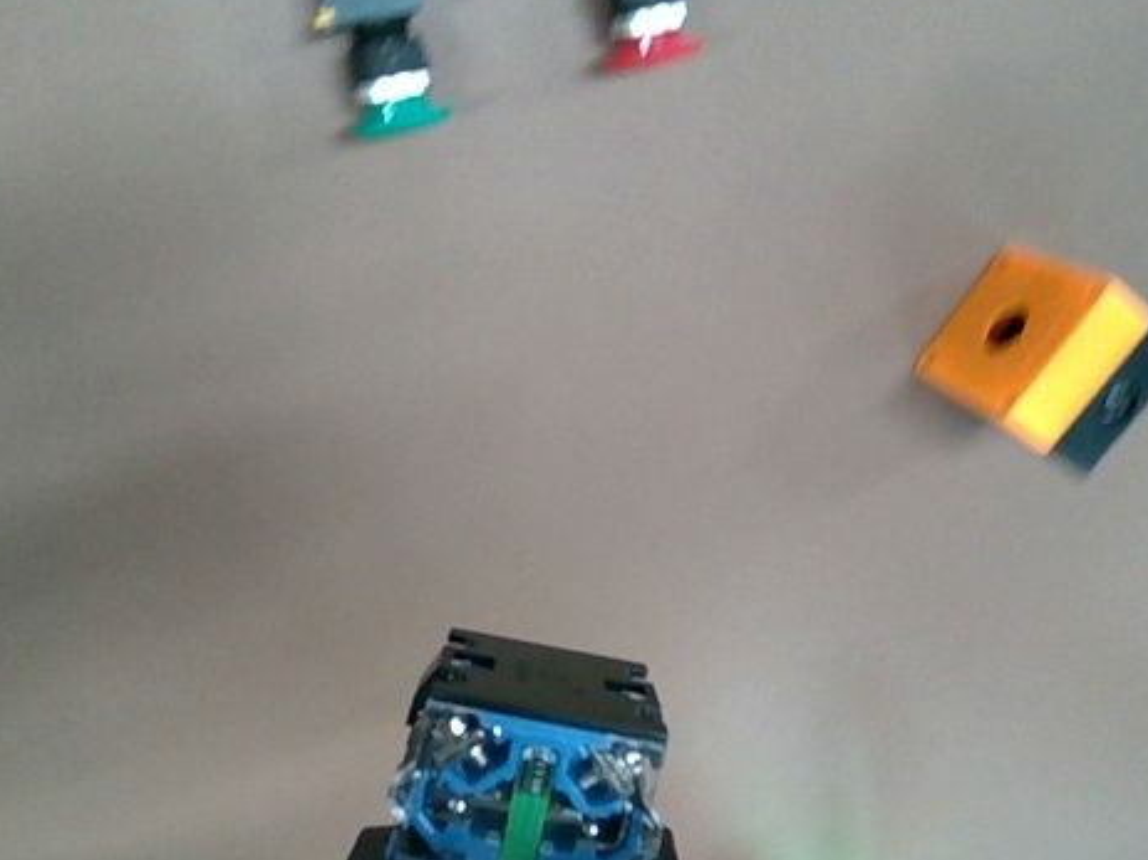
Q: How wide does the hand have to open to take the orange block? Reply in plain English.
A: 99 millimetres wide.
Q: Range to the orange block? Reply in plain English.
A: Its depth is about 429 millimetres.
